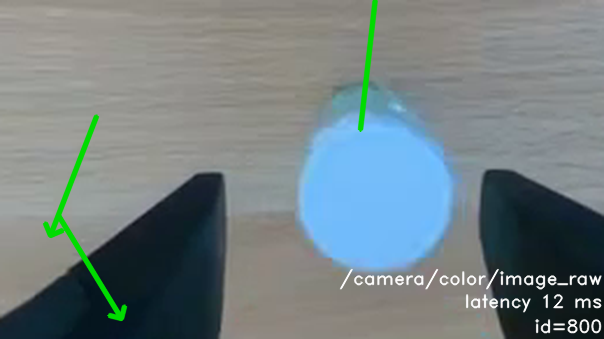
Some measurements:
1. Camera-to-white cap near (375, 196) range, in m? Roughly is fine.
0.13 m
